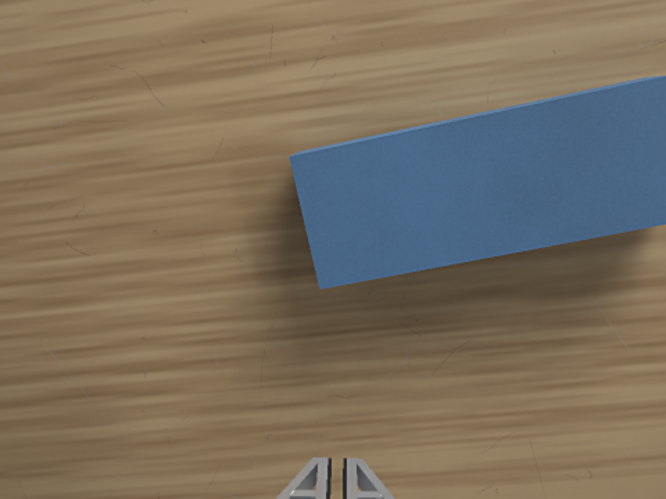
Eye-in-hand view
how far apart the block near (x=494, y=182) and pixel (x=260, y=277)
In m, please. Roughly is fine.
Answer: Best guess: 0.08 m.
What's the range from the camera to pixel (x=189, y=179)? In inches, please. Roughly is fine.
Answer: Maybe 9 in.
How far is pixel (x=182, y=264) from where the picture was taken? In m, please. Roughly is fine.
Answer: Roughly 0.23 m.
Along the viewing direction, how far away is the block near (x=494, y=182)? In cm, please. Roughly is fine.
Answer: Its depth is about 19 cm.
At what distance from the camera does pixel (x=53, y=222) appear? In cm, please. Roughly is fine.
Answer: Close to 24 cm.
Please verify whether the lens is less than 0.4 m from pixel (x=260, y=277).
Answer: yes
